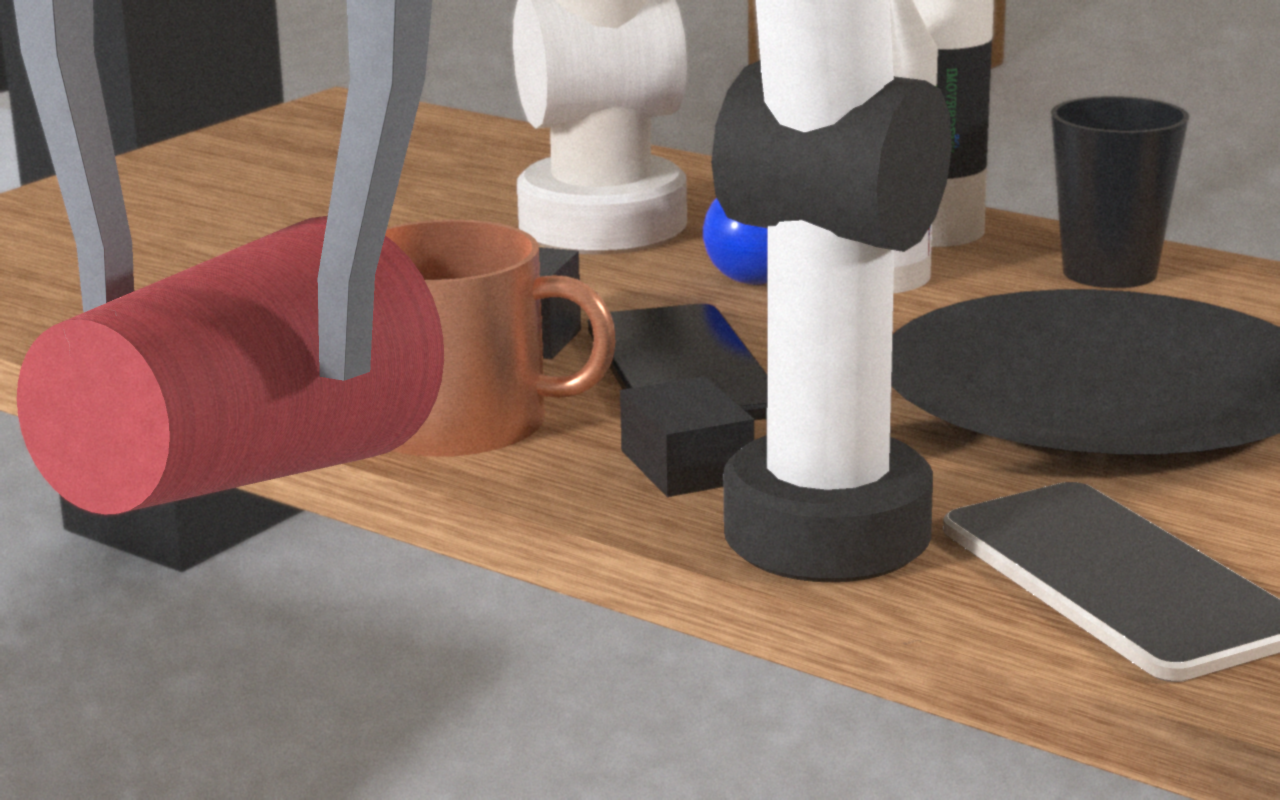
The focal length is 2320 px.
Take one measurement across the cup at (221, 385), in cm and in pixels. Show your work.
True size ≈ 12.0 cm
Edge pixels: (33, 461), (433, 301)
Size in the image = √((433 − 33)² + (461 − 301)²) = 431 px
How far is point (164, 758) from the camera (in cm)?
225.0
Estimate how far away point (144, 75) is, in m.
2.414
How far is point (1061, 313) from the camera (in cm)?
118.8
